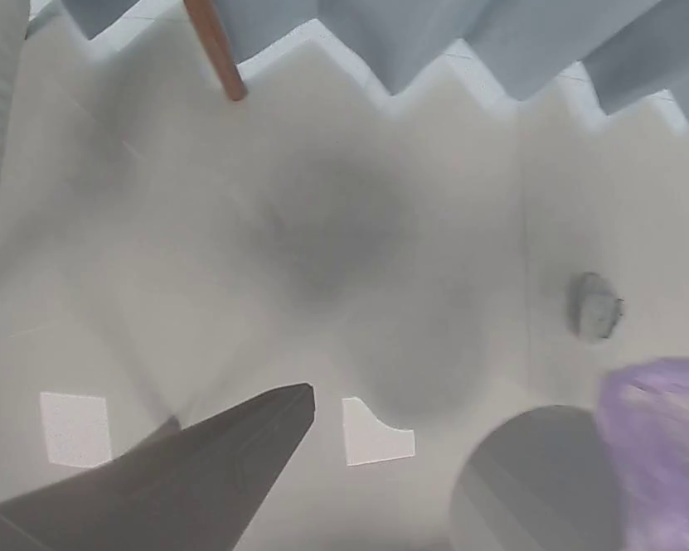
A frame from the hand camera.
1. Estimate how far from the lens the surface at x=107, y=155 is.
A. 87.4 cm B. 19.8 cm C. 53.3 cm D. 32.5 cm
C
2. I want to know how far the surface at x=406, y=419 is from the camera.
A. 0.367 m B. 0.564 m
B
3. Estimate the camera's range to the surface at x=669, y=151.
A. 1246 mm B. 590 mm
B
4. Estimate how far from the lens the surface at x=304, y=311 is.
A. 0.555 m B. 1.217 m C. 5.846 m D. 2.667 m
A
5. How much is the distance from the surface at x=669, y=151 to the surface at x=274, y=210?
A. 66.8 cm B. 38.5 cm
A
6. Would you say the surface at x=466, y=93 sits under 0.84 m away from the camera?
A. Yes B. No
A
